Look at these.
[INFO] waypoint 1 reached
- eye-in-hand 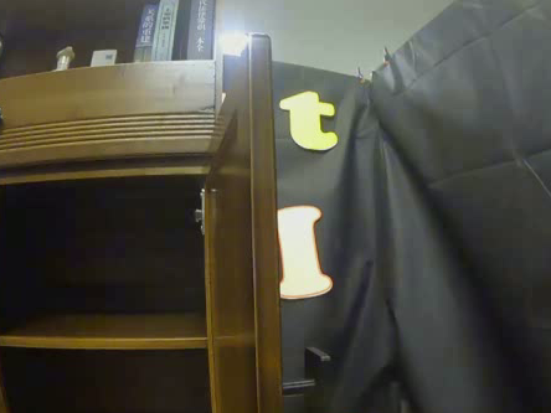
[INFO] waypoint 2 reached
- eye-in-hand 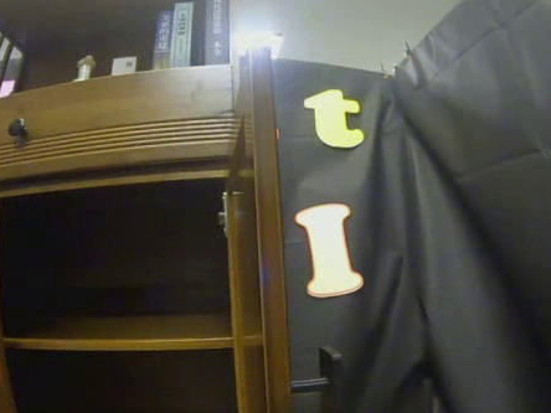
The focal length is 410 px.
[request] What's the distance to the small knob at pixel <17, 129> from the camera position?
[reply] The small knob at pixel <17, 129> sits about 43.4 cm away.
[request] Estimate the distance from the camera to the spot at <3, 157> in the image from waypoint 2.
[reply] 43.5 cm or so.
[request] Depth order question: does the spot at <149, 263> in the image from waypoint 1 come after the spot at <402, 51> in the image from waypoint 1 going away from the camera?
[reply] no
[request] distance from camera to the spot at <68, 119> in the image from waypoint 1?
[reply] Approximately 42.9 cm.
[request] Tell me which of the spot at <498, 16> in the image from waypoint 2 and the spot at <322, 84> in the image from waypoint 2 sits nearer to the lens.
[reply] It looks like the spot at <498, 16> in the image from waypoint 2 is nearer.
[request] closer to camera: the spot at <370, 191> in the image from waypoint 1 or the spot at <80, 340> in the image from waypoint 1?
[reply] The spot at <80, 340> in the image from waypoint 1 is closer.
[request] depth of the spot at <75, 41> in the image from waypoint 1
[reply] It's roughly 81.6 cm from the lens.
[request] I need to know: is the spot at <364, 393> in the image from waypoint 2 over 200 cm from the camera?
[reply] no
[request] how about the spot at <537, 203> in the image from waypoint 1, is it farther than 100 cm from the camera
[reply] no
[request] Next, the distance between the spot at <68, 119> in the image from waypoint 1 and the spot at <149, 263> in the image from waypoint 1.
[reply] They're about 42.4 cm apart.
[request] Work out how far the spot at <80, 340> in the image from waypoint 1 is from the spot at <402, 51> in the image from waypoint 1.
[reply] Close to 133.3 cm.
